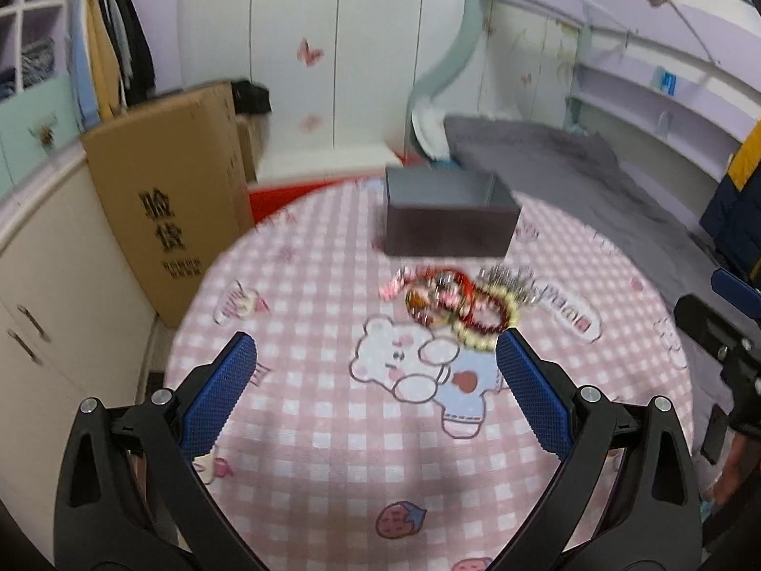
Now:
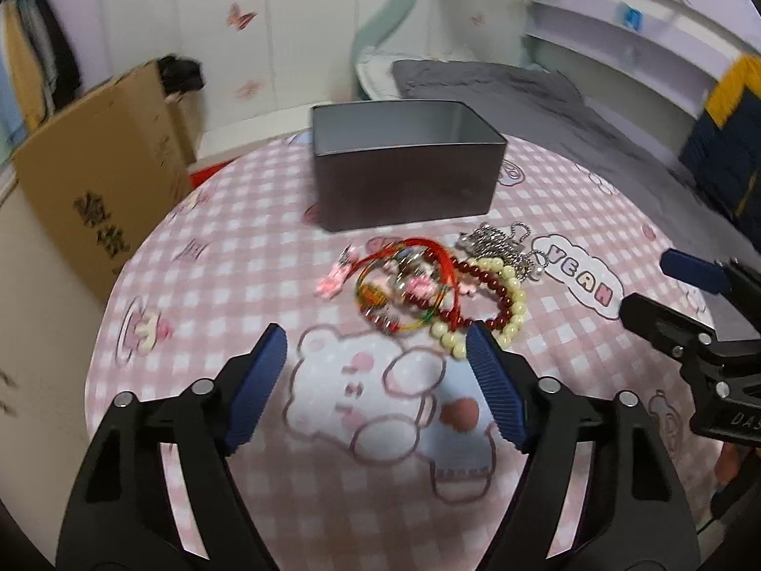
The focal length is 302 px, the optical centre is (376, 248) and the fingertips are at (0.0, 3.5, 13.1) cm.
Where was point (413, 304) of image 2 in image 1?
[443, 310]
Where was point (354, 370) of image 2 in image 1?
[400, 344]
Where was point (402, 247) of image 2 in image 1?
[440, 272]
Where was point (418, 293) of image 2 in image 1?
[447, 303]
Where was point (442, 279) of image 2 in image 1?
[463, 296]
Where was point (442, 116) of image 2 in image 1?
[480, 185]
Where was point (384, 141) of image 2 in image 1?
[438, 201]
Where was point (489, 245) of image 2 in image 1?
[500, 279]
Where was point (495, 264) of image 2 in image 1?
[501, 292]
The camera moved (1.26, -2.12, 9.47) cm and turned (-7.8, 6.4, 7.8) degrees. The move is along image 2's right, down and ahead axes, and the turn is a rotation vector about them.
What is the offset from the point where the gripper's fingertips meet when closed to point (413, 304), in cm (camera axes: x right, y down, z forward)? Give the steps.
Same point in image 1: (443, 310)
Lens distortion: small
With the camera's turn undone = (443, 310) rotated by (7.8, -6.4, -7.8) degrees = (412, 260)
Disparity in y = 260 - 304 = -44 px
Pixels from centre = 260 - 248 = 12 px
Depth = (focal length · move down - pixels from centre · move ahead) / disparity = (302 · (-2.12) - 12 · 9.47) / (-44) = (-640.24 - 113.64) / (-44) = -753.88 / (-44) = 17.1 cm
Right of the camera = (x - centre x) · depth / focal length = (413 - 376) · 17.1 / 302 = 2.1 cm
Down from the camera = (y - centre y) · depth / focal length = (304 - 248) · 17.1 / 302 = 3.2 cm
Offset = (right, down, depth) - fingertips = (2.1, 3.2, 17.1) - (0.0, 3.5, 13.1) = (2.1, -0.3, 4.0) cm
Between the fingers? no
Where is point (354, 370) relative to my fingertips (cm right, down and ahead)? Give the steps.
Same point in image 1: (400, 344)
Lens distortion: small
With the camera's turn undone = (400, 344) rotated by (7.8, -6.4, -7.8) degrees = (376, 298)
Disparity in y = 298 - 370 = -72 px
Pixels from centre = 298 - 248 = 50 px
Depth = (focal length · move down - pixels from centre · move ahead) / disparity = (302 · (-2.12) - 50 · 9.47) / (-72) = (-640.24 - 473.5) / (-72) = -1113.74 / (-72) = 15.5 cm
Right of the camera ≈ -1.2 cm
Down from the camera ≈ 6.6 cm
Offset = (right, down, depth) - fingertips = (-1.2, 6.6, 15.5) - (0.0, 3.5, 13.1) = (-1.2, 3.1, 2.4) cm
Between the fingers? no
